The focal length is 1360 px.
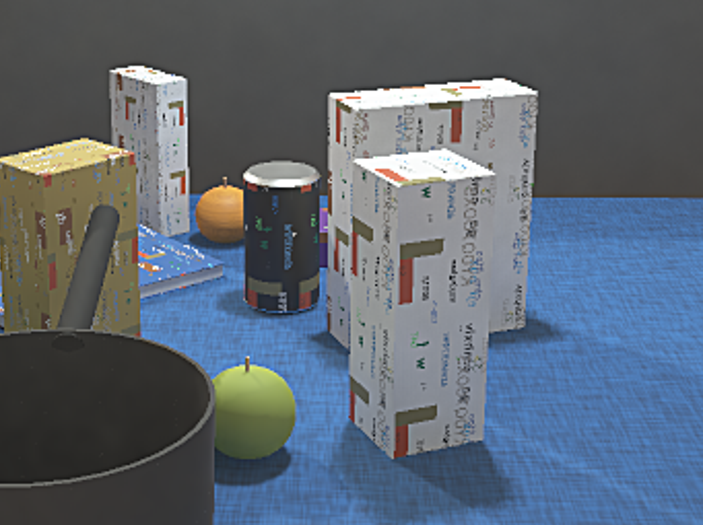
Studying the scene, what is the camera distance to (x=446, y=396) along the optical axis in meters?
0.947

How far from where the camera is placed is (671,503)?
90.1cm

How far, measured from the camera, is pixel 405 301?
35.73 inches

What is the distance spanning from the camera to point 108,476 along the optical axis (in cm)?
67.9

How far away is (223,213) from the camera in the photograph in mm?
1322

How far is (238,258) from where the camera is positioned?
131.5 cm

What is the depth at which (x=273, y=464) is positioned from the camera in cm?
93.2

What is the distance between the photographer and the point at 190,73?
1.544m

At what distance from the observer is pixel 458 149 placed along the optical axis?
1086 millimetres
